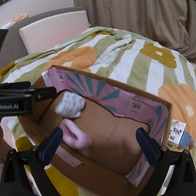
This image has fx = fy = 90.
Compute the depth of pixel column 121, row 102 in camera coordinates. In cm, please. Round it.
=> About 19 cm
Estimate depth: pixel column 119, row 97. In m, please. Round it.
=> About 0.18 m
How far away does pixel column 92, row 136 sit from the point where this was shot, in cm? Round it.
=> About 21 cm
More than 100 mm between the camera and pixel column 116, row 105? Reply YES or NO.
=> YES
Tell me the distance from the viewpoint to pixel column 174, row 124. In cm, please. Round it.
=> About 16 cm
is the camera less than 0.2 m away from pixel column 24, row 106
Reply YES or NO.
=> YES
